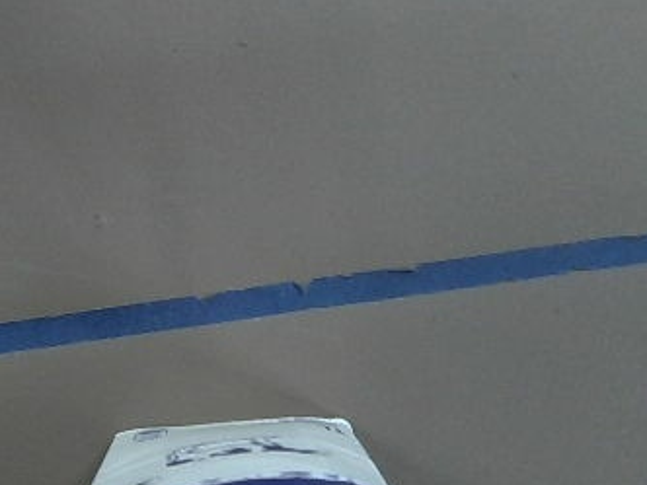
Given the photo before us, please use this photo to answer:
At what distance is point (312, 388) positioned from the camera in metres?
0.289

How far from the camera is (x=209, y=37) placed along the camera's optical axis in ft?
0.930

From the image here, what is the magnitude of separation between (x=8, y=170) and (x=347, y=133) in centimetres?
10.7

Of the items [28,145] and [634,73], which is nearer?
[28,145]

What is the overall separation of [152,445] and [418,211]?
11.0cm

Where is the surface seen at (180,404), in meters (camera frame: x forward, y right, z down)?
(0.284, -0.045, 0.051)

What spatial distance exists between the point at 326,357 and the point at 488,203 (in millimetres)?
71

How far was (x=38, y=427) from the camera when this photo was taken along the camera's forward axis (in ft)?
0.913

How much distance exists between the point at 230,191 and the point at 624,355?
136 mm

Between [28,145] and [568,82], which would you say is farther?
[568,82]

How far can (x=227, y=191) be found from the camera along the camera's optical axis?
11.22 inches

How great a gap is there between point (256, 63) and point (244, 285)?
0.230ft

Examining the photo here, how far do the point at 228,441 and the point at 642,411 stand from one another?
0.138m

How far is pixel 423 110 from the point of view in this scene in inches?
11.50

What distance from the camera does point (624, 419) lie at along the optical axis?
301 millimetres

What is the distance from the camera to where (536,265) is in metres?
0.297

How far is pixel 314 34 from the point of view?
0.288 m

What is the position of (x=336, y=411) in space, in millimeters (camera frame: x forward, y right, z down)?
(290, 4, 54)

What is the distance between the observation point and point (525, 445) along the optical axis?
297mm

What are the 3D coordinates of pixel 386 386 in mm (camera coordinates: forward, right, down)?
(292, 20, 46)
